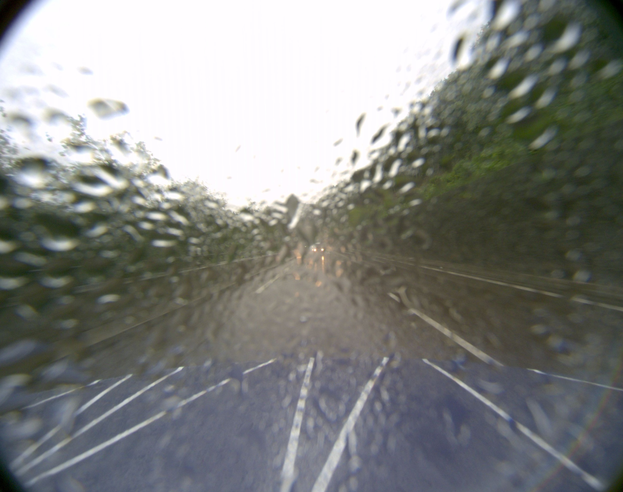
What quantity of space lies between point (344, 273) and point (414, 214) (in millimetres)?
11510

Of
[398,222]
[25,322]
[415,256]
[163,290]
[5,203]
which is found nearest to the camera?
[25,322]

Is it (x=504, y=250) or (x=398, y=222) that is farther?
(x=398, y=222)

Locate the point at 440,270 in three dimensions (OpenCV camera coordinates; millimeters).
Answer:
(6098, 1071, 10457)

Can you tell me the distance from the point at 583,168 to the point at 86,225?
17.1 meters

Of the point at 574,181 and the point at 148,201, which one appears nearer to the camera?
the point at 574,181

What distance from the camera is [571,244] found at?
6.80 meters

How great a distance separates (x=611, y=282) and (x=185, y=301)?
37.7ft

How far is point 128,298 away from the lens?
463cm

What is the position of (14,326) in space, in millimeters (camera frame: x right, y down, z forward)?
(-4001, 1050, 2934)

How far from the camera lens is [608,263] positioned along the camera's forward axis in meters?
5.86

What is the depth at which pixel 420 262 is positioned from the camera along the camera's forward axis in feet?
47.4

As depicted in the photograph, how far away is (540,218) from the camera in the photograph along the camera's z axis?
7988 mm

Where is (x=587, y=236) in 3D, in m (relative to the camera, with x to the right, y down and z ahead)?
(8.14, -0.36, 6.49)

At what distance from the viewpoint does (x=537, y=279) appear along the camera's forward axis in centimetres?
699

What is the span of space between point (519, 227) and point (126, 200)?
54.7 ft

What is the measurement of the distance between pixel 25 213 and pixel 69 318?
1056 cm

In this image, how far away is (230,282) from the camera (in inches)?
358

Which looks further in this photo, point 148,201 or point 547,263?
point 148,201

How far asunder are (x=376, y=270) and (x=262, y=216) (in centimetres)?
6702

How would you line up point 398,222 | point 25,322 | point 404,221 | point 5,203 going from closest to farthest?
point 25,322 < point 5,203 < point 404,221 < point 398,222

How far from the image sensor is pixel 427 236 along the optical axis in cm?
1602

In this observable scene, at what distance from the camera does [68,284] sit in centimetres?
750
